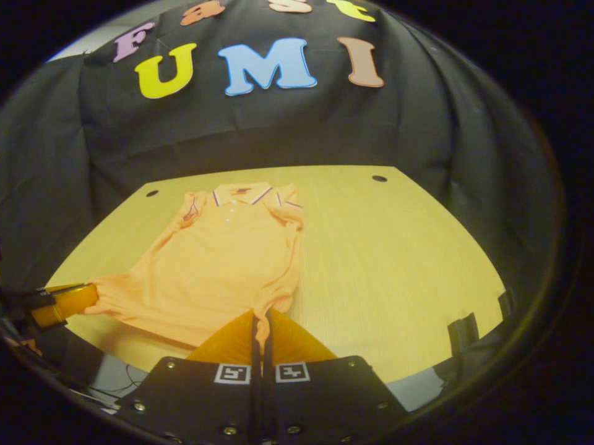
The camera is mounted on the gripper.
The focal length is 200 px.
camera-to-collar near (241, 194) distance = 540 millimeters.
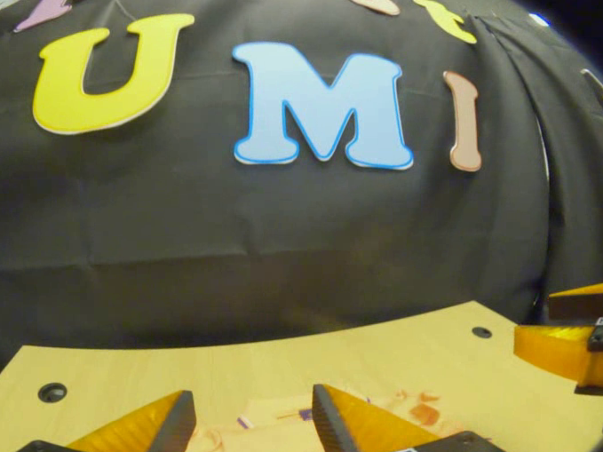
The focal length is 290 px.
camera-to-spot at (56, 340) distance = 399 millimeters.
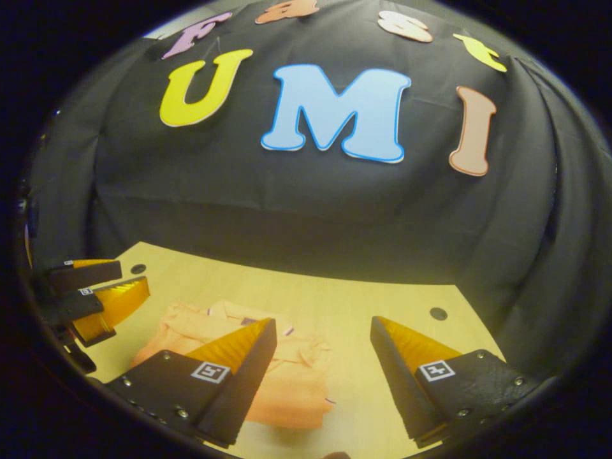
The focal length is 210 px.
camera-to-spot at (248, 202) distance = 510 millimeters.
